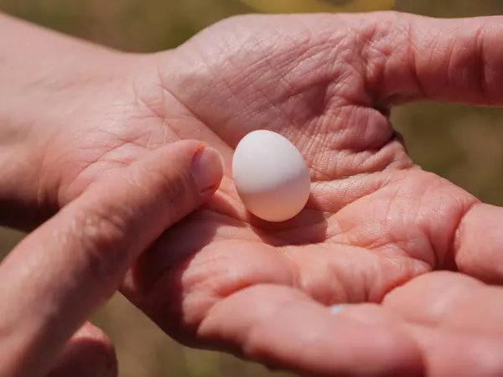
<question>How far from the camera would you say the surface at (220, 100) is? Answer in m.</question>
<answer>0.232 m.</answer>
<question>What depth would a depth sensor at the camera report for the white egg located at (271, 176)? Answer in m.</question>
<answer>0.210 m.</answer>
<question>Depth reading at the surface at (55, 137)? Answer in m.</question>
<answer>0.233 m.</answer>
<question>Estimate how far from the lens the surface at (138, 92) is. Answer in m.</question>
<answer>0.236 m.</answer>
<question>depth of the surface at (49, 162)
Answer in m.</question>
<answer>0.228 m.</answer>
